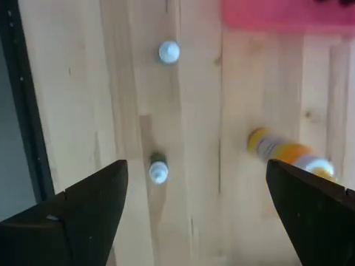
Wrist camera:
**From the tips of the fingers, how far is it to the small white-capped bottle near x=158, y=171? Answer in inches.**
Distance is 4.8 inches.

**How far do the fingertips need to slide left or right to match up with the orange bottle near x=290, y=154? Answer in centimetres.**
That's 7.9 centimetres to the right.

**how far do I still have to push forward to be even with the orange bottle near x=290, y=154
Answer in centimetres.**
Roughly 8.5 centimetres.

